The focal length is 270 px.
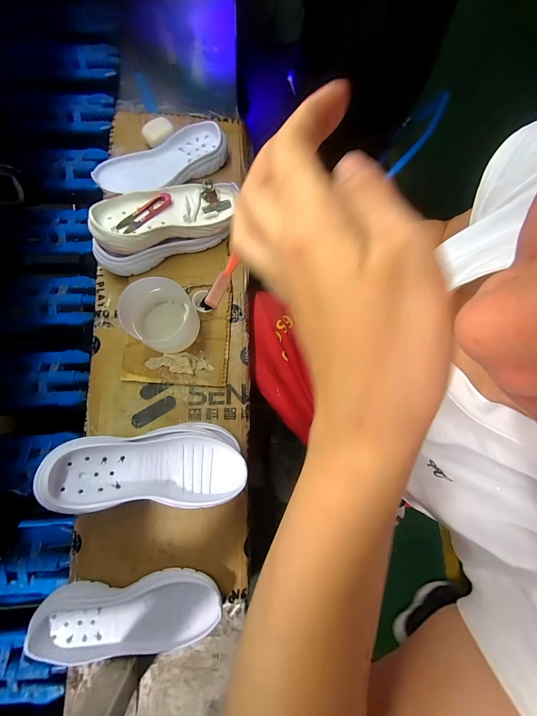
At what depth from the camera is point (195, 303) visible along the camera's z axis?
45.3 centimetres

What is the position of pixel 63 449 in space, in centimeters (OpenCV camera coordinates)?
(-23.0, 10.3, 30.7)

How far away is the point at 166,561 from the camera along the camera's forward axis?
1.270 feet

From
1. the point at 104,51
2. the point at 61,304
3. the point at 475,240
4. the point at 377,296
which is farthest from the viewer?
the point at 104,51

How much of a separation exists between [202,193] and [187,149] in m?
0.123

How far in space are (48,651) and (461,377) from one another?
561 mm

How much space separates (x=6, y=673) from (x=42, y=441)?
12.65 inches

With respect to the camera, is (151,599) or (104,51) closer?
(151,599)

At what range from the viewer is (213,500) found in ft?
1.142

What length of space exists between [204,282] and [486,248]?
0.379m

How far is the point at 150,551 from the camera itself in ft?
1.278

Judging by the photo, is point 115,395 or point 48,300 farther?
point 48,300

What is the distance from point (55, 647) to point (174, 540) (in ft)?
0.566

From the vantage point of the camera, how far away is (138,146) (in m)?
0.526

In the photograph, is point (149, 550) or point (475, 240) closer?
point (475, 240)

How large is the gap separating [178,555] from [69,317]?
0.434m

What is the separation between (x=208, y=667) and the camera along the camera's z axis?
0.378m

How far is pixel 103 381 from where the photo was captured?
43.6 centimetres

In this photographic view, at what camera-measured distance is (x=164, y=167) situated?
49.7 cm

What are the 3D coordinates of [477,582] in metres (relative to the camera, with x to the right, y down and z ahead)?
(0.135, 0.145, 0.177)

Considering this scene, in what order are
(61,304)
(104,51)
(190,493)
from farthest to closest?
(104,51) → (61,304) → (190,493)

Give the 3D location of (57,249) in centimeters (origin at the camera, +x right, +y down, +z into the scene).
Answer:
(-40.1, -20.7, 51.9)

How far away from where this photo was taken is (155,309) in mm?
428
